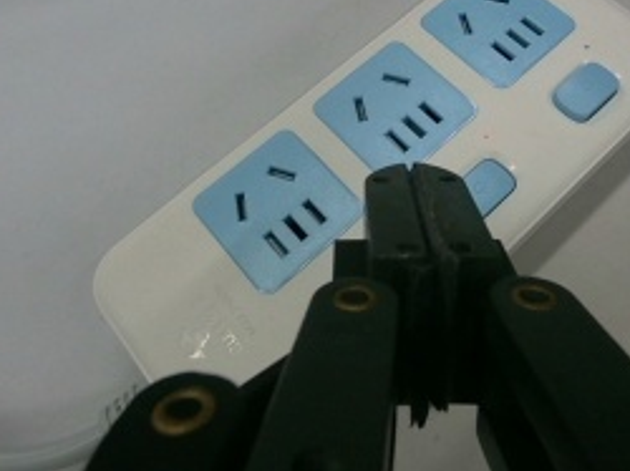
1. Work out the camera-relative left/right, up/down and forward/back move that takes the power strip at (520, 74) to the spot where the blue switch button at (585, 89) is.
Right by 0.7 inches, down by 0.2 inches and back by 0.2 inches
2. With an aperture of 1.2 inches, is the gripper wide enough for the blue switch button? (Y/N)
Y
